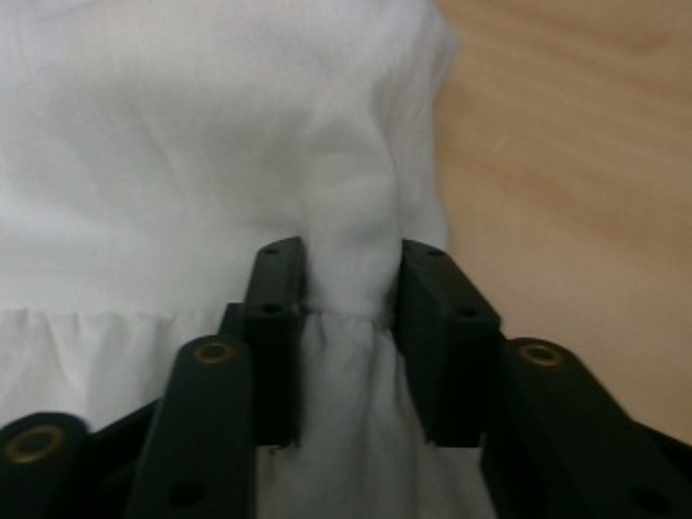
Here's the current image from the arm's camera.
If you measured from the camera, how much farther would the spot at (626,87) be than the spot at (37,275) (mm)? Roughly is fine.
~41 millimetres
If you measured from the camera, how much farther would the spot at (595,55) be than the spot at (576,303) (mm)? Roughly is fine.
~30 millimetres
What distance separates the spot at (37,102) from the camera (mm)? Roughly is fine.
~124 millimetres
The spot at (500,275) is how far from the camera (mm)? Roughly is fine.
~129 millimetres
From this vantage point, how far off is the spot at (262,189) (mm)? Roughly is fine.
~123 millimetres
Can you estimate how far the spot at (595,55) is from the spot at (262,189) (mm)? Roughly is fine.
~118 millimetres
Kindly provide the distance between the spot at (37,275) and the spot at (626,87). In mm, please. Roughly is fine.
~181 millimetres
